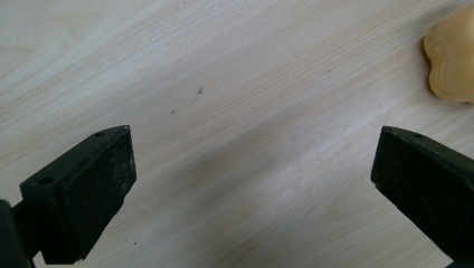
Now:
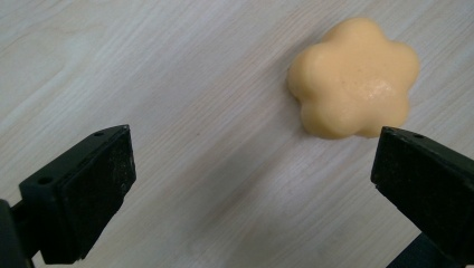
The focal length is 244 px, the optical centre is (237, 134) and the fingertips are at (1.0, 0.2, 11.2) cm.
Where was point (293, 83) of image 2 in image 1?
[445, 36]
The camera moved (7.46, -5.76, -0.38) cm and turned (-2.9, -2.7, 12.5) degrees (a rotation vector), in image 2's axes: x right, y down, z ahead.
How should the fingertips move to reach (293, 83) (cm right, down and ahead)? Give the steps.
Same point in image 1: (445, 36)
Lens distortion: small
Without the rotation = (445, 36) rotated by (2.9, 2.7, -12.5) degrees = (442, -30)
Shift in x = 442 − 293 = 149 px
Pixels from centre = 442 − 237 = 205 px
Depth = (focal length × move right − pixels from centre × move ahead) ÷ shift = (244 × 7.46 − 205 × (-0.38)) ÷ 149 = (1820.24 − (-77.9)) ÷ 149 = 1898.14 ÷ 149 = 12.7 cm
Right of the camera = (x − centre x) × depth ÷ focal length = (293 − 237) × 12.7 ÷ 244 = 2.9 cm
Down from the camera = (y − centre y) × depth ÷ focal length = (83 − 134) × 12.7 ÷ 244 = -2.7 cm
From the fingertips = (right, down, depth) − fingertips = (2.9, -2.7, 12.7) − (1.0, 0.2, 11.2) = (1.9, -2.9, 1.5) cm
If I closed now, would that point be between the fingertips? no
